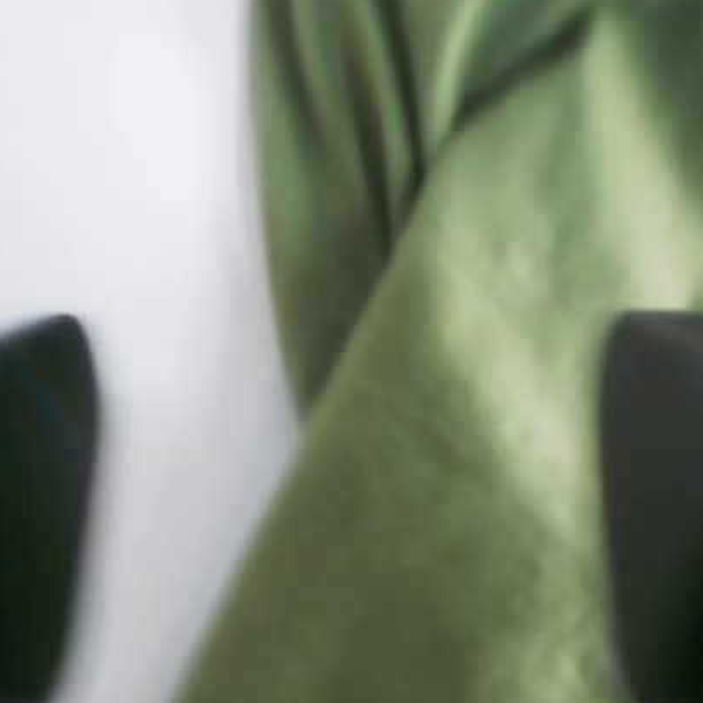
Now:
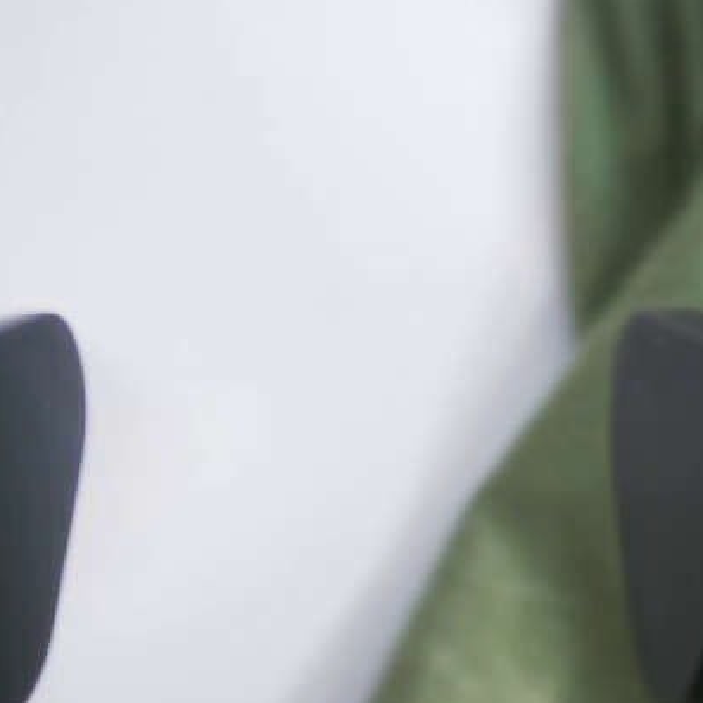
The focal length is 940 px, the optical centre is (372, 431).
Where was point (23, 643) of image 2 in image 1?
on the gripper
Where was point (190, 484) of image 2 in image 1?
out of view
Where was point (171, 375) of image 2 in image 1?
out of view
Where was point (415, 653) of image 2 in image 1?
out of view
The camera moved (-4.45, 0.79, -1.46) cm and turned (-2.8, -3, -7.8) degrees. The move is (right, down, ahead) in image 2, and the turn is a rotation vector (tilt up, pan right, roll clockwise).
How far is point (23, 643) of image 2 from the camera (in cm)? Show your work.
In image 1: it moves with the camera, so can't triangulate
Estimated depth ≈ 9.3 cm
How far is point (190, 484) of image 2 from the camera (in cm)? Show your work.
In image 1: out of view, so can't triangulate
Estimated depth ≈ 18.1 cm
